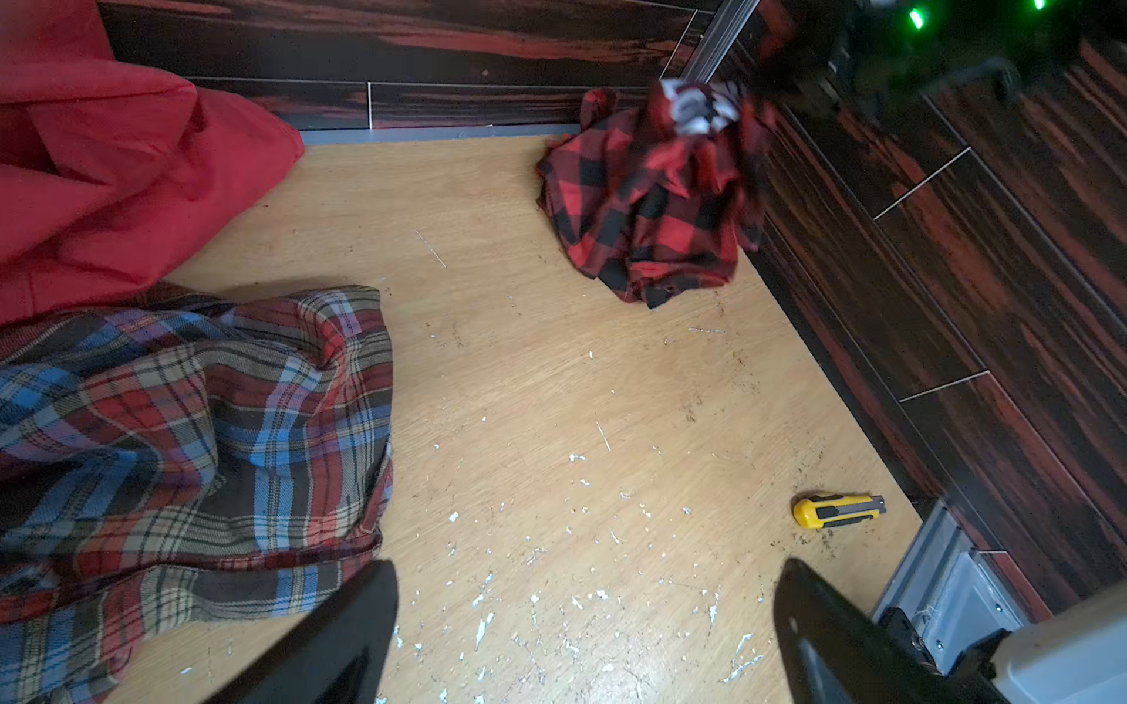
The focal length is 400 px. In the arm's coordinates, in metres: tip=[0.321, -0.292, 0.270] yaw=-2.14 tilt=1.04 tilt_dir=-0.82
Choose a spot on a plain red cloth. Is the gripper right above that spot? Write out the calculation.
Plain red cloth: pixel (138, 157)
Going straight down, the gripper lands at: (438, 594)
Error right in the picture ≈ -0.234 m
Error up in the picture ≈ 0.231 m
Picture right, in the arm's axes = (cos(yaw), sin(yaw)) = (cos(-2.14), sin(-2.14)) = (-0.539, -0.842)
Picture up, in the arm's axes = (-sin(yaw), cos(yaw)) = (0.842, -0.539)
Move = error right · picture right + error up · picture up = -0.234 · (-0.539, -0.842) + 0.231 · (0.842, -0.539) = (0.321, 0.073) m
Goal = tip + move = (0.321, -0.292) + (0.321, 0.073) = (0.642, -0.219) m
Distance to move = √(0.321² + 0.073²) = 0.329 m
Lined up (within 0.02 m)? 0.329 ≥ 0.02, so no
